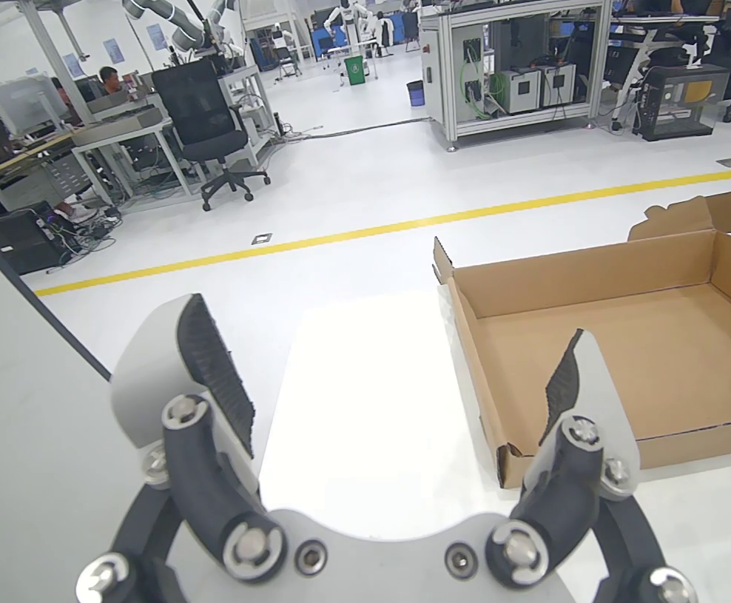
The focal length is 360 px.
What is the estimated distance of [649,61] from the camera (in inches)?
99.86

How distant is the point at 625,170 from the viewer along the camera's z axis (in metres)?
2.139

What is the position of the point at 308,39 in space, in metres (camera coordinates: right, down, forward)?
(-1.010, -4.650, 6.280)

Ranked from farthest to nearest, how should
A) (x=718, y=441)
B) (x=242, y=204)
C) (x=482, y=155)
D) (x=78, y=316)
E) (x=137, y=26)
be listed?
(x=137, y=26), (x=242, y=204), (x=482, y=155), (x=78, y=316), (x=718, y=441)

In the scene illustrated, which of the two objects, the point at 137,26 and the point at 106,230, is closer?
the point at 106,230

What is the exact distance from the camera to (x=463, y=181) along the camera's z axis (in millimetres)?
2462

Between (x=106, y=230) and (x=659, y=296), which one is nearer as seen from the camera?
(x=659, y=296)

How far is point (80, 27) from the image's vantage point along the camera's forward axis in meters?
3.650

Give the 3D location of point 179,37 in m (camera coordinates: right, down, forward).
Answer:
(-1.654, -2.340, 3.131)

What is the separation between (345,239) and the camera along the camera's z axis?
2.145 m

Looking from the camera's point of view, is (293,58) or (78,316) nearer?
(78,316)

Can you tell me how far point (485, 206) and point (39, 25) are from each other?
173.63 inches

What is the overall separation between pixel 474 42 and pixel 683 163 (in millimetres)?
1730

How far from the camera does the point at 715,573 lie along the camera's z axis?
0.631 ft

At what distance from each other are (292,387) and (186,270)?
212.9 cm

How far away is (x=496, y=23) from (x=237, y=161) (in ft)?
8.517

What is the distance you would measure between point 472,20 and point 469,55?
24.2 cm

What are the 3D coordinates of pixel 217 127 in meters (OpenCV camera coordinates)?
(-1.234, -1.453, 3.004)

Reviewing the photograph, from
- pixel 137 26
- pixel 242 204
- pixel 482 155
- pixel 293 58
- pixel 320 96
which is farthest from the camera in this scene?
pixel 293 58

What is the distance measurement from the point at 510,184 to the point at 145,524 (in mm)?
2564

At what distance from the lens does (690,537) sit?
0.695ft

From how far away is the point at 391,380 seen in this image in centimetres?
38.7

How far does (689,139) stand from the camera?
2278 mm
